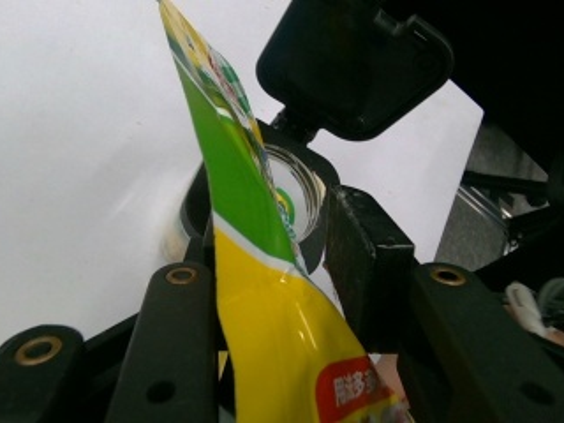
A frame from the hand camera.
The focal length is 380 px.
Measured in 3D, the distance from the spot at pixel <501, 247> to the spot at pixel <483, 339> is 58.9 inches.
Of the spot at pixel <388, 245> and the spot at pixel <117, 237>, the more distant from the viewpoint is the spot at pixel <117, 237>.
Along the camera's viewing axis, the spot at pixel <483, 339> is 2.4 inches out.
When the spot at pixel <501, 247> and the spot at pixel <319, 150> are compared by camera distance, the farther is the spot at pixel <501, 247>.
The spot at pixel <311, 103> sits 7.8 inches from the camera.
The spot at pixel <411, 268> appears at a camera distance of 3.2 inches.
